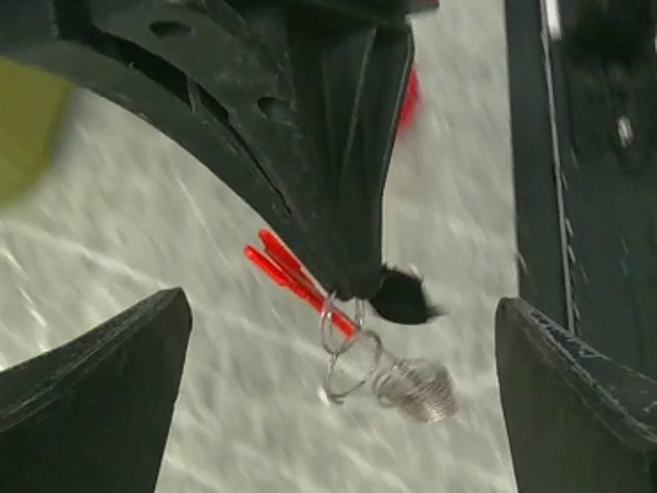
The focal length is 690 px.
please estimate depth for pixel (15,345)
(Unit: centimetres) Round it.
About 53 cm from the camera.
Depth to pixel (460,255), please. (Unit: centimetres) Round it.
The depth is 50 cm.
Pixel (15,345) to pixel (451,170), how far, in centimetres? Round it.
~35 cm
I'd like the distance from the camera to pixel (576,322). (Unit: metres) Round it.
Approximately 0.46 m.
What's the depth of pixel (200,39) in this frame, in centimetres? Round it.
Its depth is about 13 cm.
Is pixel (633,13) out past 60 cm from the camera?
no
